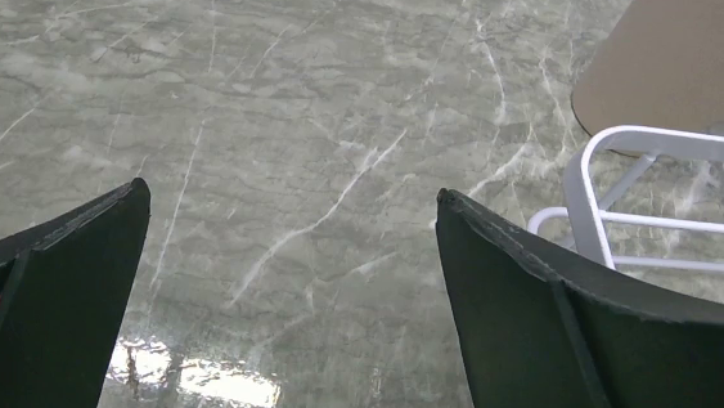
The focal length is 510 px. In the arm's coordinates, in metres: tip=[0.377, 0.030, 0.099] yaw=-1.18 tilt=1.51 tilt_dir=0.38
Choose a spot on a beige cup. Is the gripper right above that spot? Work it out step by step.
Beige cup: at (656, 74)
Going straight down, the gripper lands at: (270, 293)
Gap right in the picture ≈ 0.176 m
Gap up in the picture ≈ 0.095 m
Picture right, in the arm's axes = (cos(yaw), sin(yaw)) = (cos(-1.18), sin(-1.18)) = (0.381, -0.925)
Picture up, in the arm's axes = (-sin(yaw), cos(yaw)) = (0.925, 0.381)
Move = gap right * picture right + gap up * picture up = 0.176 * (0.381, -0.925) + 0.095 * (0.925, 0.381) = (0.155, -0.127) m
Target = tip + move = (0.377, 0.030) + (0.155, -0.127) = (0.532, -0.097) m
Distance to move = sqrt(0.155^2 + (-0.127)^2) = 0.200 m
Lined up (within 0.02 m)? 0.200 >= 0.02, so no
